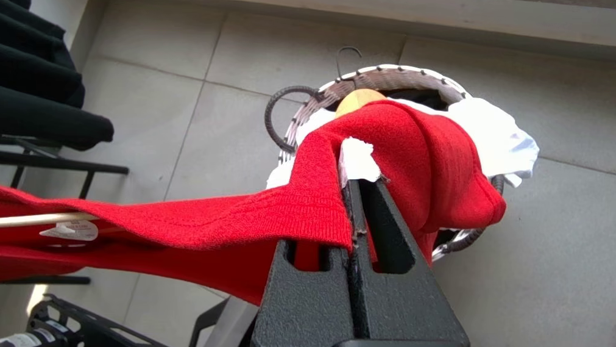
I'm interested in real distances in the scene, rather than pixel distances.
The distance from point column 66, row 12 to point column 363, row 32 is 109 centimetres.
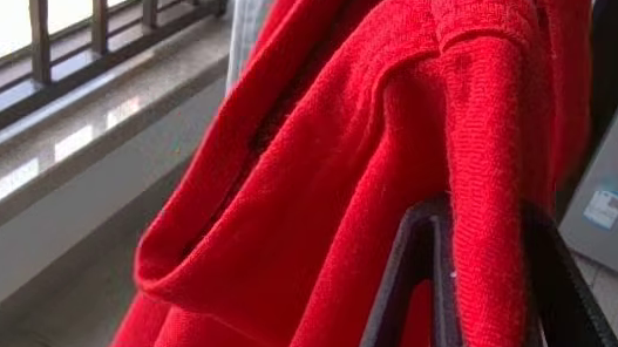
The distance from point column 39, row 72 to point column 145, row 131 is 20 centimetres.
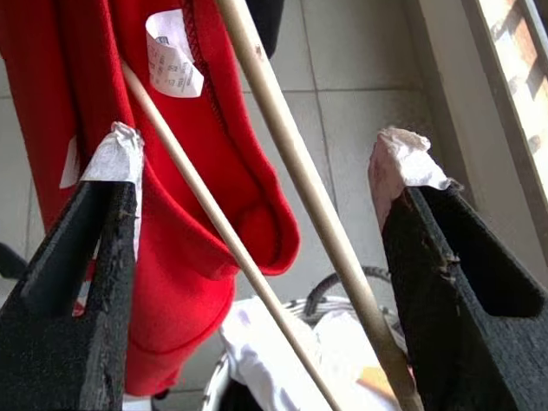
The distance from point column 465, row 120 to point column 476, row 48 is 14 centimetres.
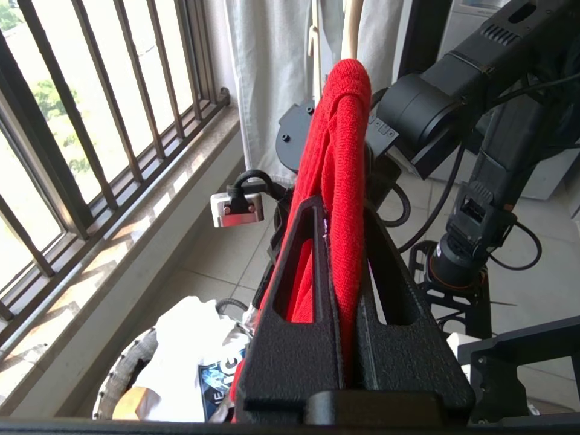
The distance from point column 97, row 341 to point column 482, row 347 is 103 centimetres.
